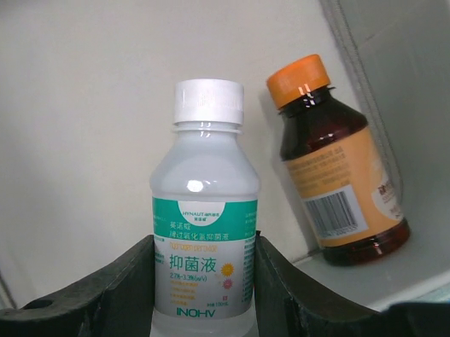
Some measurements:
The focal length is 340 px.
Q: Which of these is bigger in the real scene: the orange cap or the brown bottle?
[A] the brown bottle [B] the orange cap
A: A
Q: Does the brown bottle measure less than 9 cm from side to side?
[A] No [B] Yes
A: B
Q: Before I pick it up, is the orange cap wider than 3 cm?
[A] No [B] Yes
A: A
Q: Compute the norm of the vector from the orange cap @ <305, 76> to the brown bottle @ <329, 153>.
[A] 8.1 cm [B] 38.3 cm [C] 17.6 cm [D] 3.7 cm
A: D
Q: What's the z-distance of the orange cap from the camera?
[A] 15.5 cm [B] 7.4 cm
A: A
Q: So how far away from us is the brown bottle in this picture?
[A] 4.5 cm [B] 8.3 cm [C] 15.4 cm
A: C
